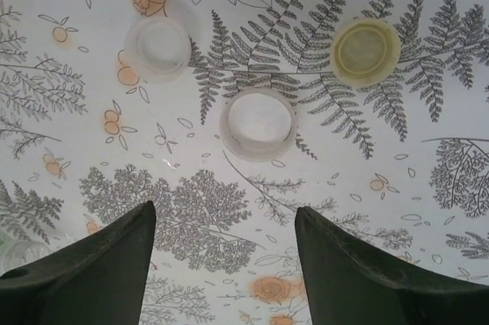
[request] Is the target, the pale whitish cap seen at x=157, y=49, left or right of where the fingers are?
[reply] Left
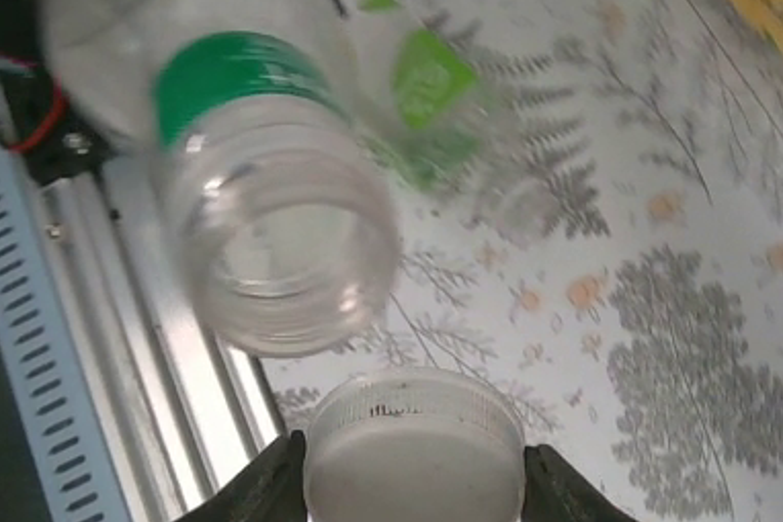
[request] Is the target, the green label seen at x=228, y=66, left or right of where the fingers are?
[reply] Left
